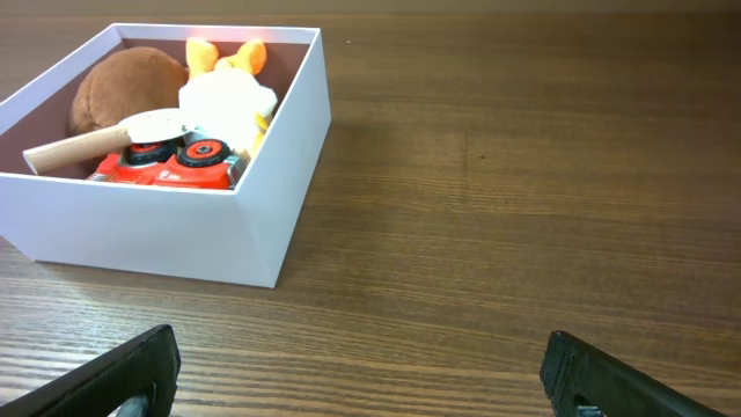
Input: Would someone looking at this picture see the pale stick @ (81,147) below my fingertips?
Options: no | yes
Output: no
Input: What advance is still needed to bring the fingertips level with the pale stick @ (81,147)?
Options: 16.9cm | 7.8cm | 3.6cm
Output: 16.9cm
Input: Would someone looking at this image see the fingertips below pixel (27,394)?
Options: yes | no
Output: no
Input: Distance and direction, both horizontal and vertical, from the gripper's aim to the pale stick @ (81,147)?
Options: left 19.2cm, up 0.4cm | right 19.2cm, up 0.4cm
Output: left 19.2cm, up 0.4cm
